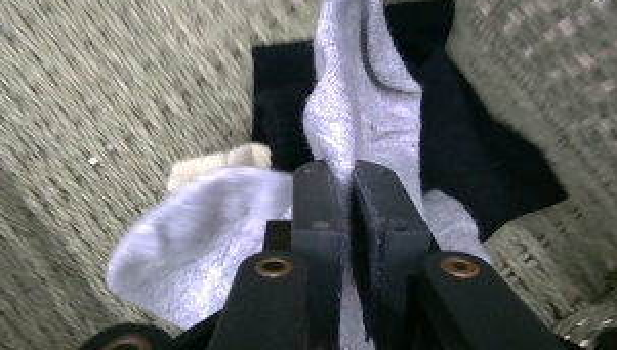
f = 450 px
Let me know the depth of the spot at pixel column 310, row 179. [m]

0.105

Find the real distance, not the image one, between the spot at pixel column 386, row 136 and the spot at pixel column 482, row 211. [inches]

2.7

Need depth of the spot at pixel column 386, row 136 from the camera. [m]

0.146

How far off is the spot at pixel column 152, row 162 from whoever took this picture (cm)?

19.9

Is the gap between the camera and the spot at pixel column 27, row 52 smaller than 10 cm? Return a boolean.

false

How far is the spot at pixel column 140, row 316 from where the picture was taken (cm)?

19.4

